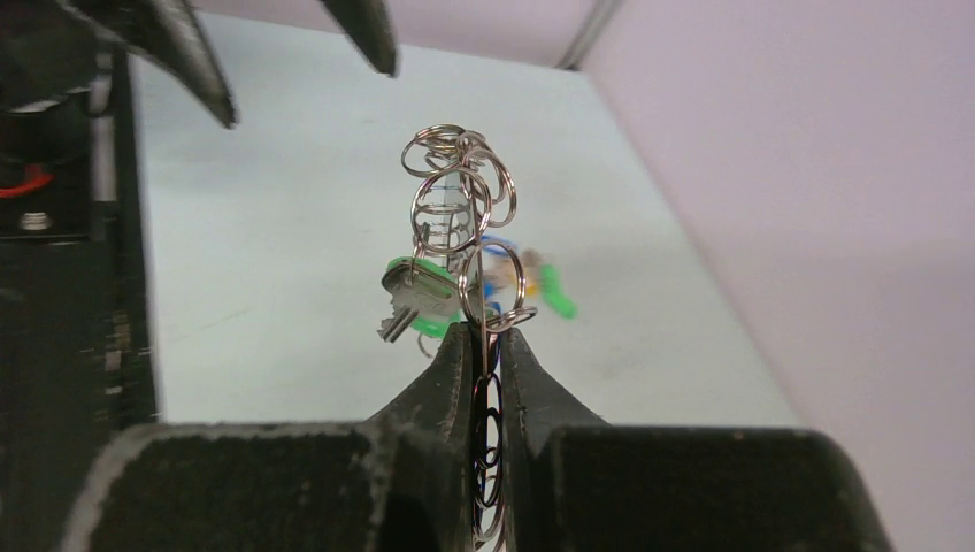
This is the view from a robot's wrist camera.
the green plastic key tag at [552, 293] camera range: 58 cm.
